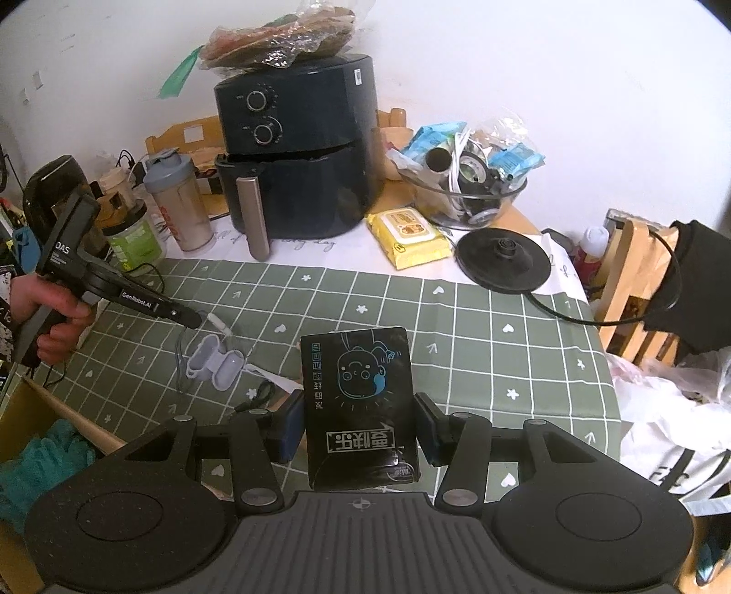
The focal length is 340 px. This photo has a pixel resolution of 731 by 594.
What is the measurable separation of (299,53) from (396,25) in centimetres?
33.3

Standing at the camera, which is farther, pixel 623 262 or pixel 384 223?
pixel 384 223

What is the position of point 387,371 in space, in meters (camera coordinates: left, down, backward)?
(-0.011, 0.021, -0.134)

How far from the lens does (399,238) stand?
19.30 inches

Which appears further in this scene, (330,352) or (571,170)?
(571,170)

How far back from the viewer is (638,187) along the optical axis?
1.987ft

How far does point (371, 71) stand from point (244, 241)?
0.381m

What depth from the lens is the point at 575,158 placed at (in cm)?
63.1

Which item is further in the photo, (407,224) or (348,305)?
(407,224)

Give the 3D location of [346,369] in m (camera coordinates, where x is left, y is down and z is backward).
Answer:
(0.006, 0.020, -0.135)

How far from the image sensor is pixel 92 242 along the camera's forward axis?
59.7 cm

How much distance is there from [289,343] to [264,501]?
37.4cm

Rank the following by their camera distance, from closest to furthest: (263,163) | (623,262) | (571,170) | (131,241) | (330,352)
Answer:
(330,352), (623,262), (263,163), (131,241), (571,170)

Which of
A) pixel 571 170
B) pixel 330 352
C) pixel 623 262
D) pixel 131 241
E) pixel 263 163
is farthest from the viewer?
pixel 571 170

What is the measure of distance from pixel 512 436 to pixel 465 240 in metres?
0.474

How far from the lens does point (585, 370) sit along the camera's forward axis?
13.91 inches

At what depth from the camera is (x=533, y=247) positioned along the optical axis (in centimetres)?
49.4

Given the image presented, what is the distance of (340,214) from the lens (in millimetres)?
532

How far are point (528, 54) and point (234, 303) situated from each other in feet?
2.494

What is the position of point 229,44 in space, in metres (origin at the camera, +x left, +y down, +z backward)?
(0.178, -0.370, -0.329)

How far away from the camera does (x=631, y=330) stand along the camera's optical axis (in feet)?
1.408

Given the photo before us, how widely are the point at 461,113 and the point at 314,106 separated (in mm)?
403

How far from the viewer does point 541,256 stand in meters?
0.480
